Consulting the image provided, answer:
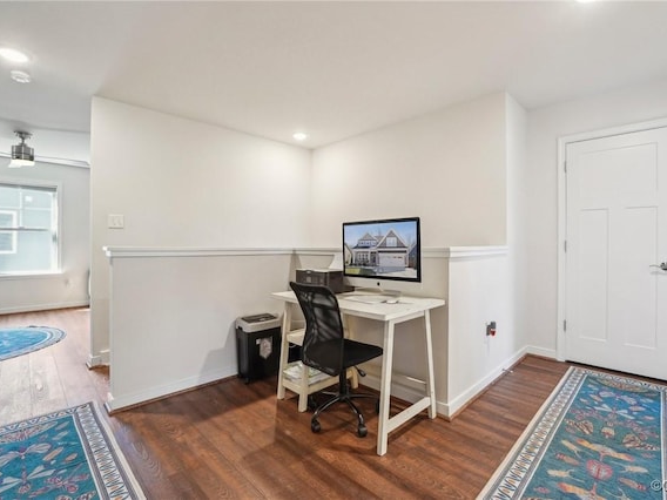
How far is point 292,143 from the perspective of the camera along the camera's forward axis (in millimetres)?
4341

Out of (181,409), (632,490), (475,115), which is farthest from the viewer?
(475,115)

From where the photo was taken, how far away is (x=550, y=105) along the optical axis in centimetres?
313

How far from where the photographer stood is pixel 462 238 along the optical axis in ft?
10.0

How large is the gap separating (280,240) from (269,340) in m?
1.63

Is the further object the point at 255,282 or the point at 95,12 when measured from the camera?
the point at 255,282

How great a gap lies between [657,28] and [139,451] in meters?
3.93

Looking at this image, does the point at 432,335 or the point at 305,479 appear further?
the point at 432,335

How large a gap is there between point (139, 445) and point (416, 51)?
2.97 metres

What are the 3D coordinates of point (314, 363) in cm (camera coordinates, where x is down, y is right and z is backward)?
(70, -11, -209)

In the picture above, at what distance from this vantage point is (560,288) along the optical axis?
309cm

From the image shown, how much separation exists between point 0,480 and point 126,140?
8.52ft

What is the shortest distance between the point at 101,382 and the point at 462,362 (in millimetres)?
2905

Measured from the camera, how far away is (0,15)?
79.8 inches

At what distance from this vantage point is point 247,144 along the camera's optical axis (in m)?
3.96

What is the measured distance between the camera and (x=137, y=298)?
2.49 m

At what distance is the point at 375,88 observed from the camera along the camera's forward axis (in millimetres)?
2822

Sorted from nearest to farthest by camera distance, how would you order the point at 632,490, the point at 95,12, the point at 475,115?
the point at 632,490, the point at 95,12, the point at 475,115

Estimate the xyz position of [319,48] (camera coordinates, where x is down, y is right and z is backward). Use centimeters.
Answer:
(-134, -8, -226)

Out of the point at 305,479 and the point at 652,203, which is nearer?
the point at 305,479

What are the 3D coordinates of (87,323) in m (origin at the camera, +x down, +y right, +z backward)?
(1.05, -3.51, -5.02)

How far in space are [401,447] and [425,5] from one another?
2.44 meters

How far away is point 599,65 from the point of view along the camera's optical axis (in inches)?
94.6
